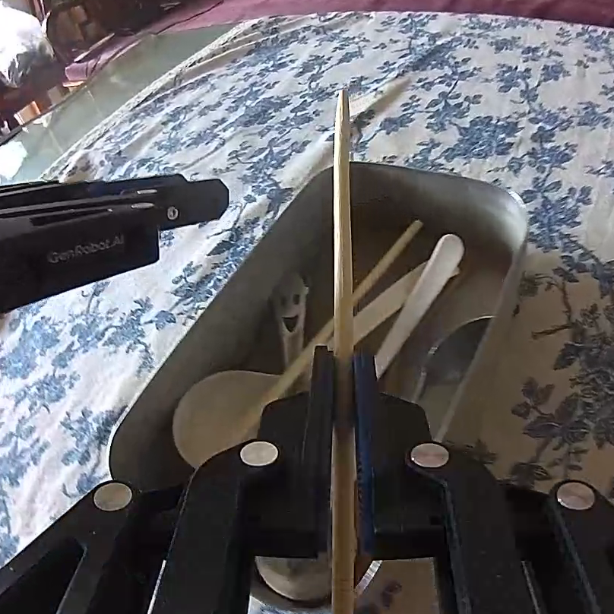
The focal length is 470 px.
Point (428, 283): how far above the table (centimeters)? It's 2.3 centimetres up.
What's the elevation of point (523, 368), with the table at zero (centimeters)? It's 0.0 centimetres up.
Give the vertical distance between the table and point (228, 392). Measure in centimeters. Its height is 2.6 centimetres.
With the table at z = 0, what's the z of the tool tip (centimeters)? The drop is 9.1 centimetres.
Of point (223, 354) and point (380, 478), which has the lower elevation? It's point (223, 354).
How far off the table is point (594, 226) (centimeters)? Its height is 0.0 centimetres.
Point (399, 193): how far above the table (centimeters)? Its height is 3.7 centimetres.
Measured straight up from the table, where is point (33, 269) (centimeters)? Its height is 14.9 centimetres.
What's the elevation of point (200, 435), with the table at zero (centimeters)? Its height is 3.1 centimetres.
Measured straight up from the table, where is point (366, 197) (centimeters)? It's 3.3 centimetres up.
